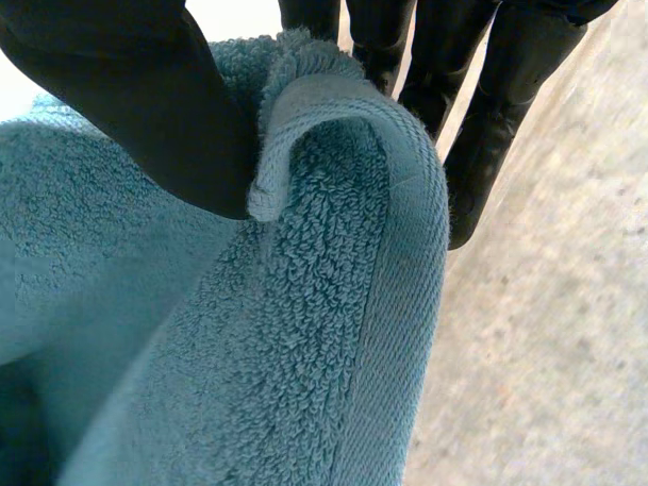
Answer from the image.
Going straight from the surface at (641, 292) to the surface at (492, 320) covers 18.8 cm.
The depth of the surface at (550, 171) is 62.7 cm.
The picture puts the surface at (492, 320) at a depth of 61.5 cm.
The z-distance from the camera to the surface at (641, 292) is 55.1 cm.
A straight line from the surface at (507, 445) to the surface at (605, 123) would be 47.9 cm long.
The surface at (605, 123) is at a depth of 61.1 cm.
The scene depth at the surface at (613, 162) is 59.6 cm.
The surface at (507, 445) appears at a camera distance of 57.3 cm.
